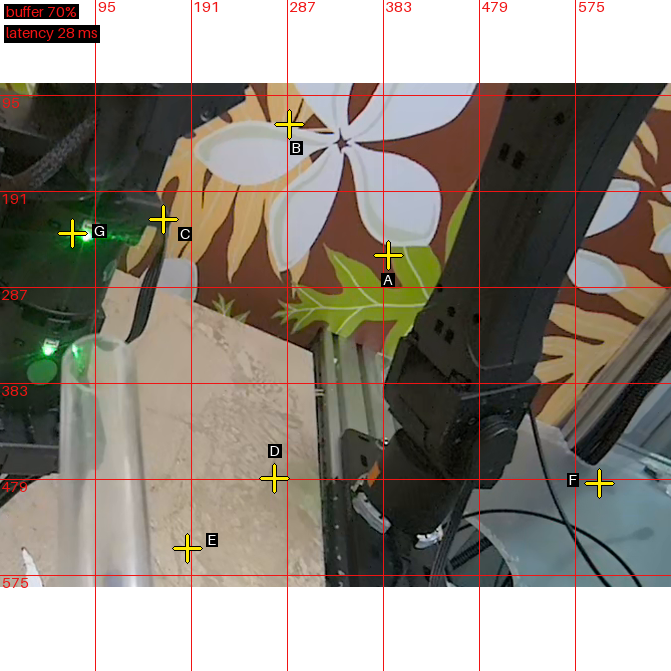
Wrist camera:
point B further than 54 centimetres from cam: yep
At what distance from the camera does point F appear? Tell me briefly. Close to 83.6 centimetres.
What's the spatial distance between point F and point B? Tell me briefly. Estimated: 48.2 centimetres.
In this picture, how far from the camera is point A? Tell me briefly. 79.6 centimetres.
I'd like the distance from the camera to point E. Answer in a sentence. It's roughly 43.4 centimetres from the lens.
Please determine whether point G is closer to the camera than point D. yep
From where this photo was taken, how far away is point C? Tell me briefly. Maybe 29.1 centimetres.
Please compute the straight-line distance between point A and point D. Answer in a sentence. My estimate is 32.0 centimetres.
